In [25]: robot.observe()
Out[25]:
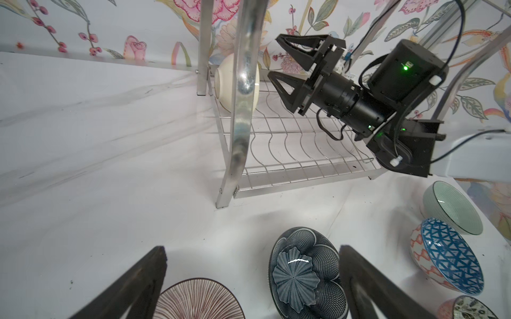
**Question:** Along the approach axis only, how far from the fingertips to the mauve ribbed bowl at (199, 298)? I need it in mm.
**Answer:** 57

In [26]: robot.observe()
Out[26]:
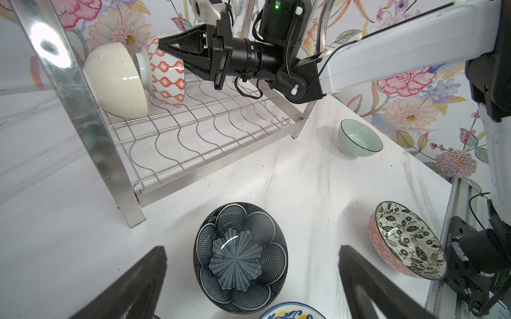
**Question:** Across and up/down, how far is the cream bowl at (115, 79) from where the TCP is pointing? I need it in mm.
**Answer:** left by 197 and up by 62

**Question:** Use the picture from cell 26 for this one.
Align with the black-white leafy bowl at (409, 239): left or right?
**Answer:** right

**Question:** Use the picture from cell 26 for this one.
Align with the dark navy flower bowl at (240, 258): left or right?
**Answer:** left

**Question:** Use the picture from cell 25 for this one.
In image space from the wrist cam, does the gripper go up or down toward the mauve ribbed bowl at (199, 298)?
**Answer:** down

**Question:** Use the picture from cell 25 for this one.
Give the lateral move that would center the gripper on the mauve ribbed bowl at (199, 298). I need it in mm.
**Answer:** left by 61

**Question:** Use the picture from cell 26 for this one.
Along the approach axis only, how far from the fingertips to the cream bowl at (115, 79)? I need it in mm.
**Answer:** 221

